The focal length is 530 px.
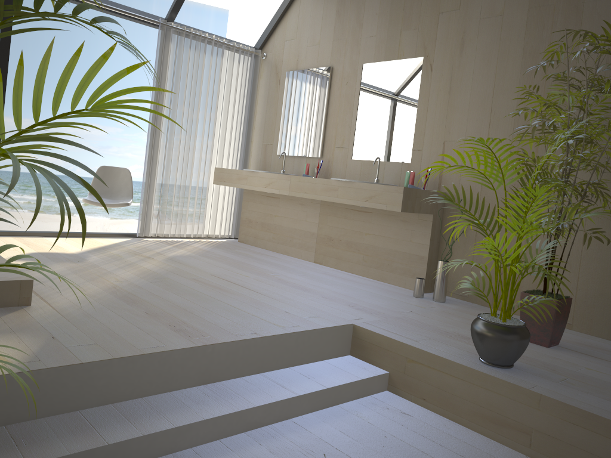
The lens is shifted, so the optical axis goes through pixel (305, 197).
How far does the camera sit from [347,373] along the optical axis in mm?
2568

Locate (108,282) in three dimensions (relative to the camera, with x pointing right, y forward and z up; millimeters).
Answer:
(-1176, 3158, -509)

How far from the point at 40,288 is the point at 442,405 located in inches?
84.5

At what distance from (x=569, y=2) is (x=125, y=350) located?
11.0 feet

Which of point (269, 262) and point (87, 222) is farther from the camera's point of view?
point (87, 222)

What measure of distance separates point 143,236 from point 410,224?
2.56m

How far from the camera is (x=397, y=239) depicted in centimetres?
417

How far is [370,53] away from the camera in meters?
4.69

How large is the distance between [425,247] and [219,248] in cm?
204

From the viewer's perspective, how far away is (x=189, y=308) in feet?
9.15

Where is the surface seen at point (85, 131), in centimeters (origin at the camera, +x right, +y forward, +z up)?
(-595, 1425, 178)

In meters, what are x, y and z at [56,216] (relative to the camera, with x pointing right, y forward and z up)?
(-6.64, 14.08, -0.50)

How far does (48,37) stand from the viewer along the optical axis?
44.7ft

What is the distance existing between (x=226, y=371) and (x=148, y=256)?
2.13 meters

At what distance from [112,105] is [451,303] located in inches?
124

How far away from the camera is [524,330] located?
2336 mm

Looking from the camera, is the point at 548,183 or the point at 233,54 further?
the point at 233,54

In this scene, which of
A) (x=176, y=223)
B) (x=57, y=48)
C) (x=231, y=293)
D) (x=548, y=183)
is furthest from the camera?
(x=57, y=48)

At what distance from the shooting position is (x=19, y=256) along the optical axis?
1.09m

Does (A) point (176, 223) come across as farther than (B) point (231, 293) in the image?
Yes

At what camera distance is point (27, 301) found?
249 cm

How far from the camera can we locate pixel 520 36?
368cm

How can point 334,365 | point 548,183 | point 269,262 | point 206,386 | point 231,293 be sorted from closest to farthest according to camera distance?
point 206,386, point 548,183, point 334,365, point 231,293, point 269,262
